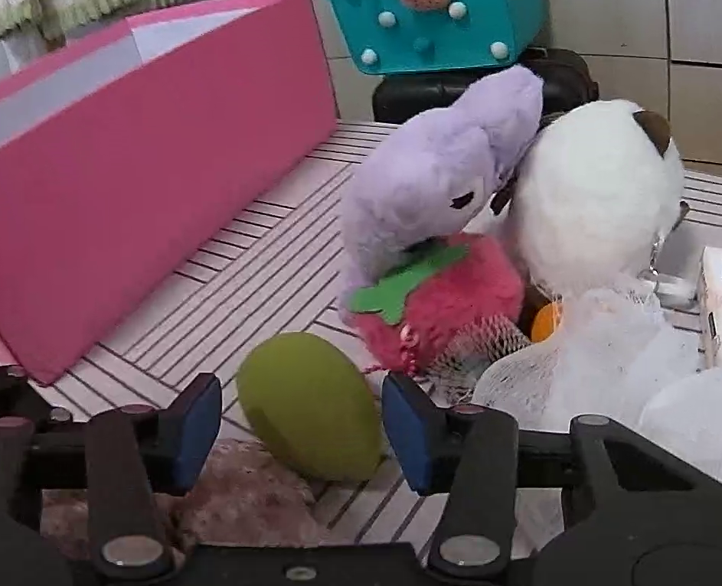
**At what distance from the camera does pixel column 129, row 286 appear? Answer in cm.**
approximately 27.5 cm

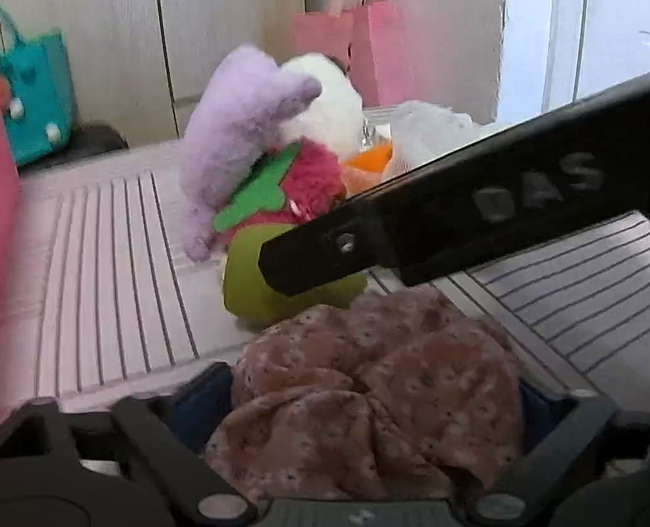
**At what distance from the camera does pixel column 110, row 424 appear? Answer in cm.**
approximately 8.9 cm

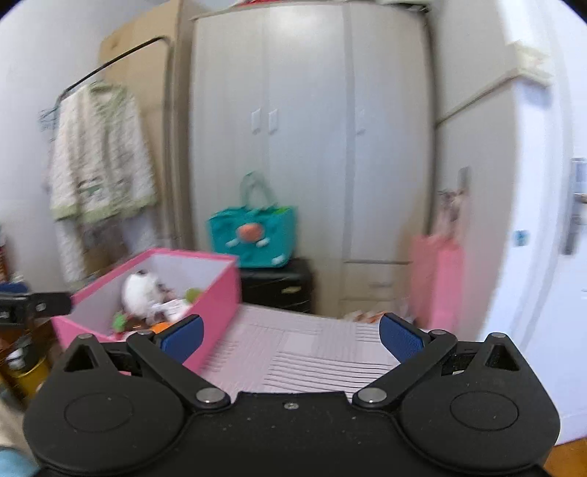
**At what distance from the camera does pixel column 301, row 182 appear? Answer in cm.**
approximately 111.5 cm

